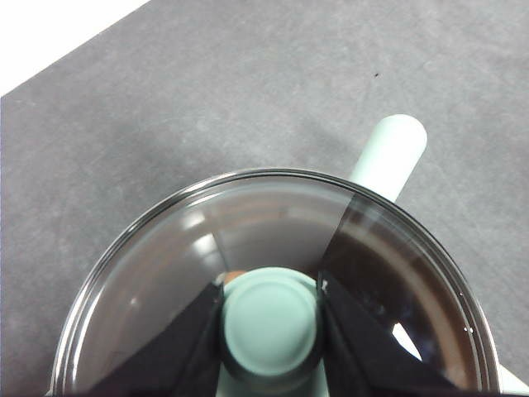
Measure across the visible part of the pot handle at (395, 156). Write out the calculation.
True span ≈ 3.1 cm
Endpoints: (368, 142), (414, 166)
Apparent span = √((414 − 368)² + (166 − 142)²) = 52 px
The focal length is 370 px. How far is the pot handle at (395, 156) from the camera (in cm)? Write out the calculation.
Distance = focal length × true span / apparent span = 370 × 3.1 / 52 = 22.1 cm
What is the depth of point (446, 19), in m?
0.428
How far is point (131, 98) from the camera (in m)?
0.392
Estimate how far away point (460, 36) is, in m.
0.415
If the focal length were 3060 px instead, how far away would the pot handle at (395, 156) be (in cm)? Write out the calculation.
Distance = focal length × true span / apparent span = 3060 × 3.1 / 52 = 182.4 cm
